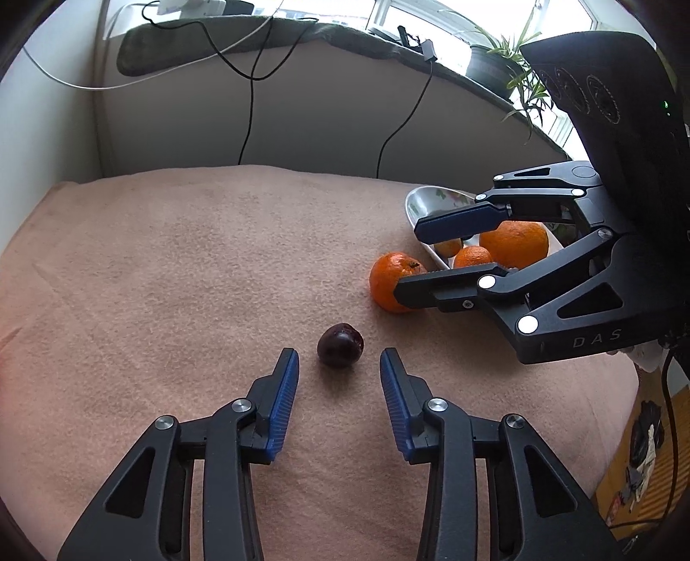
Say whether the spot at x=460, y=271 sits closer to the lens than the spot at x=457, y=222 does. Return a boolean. true
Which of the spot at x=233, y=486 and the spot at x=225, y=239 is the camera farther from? the spot at x=225, y=239
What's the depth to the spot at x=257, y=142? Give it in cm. about 35.2 centimetres
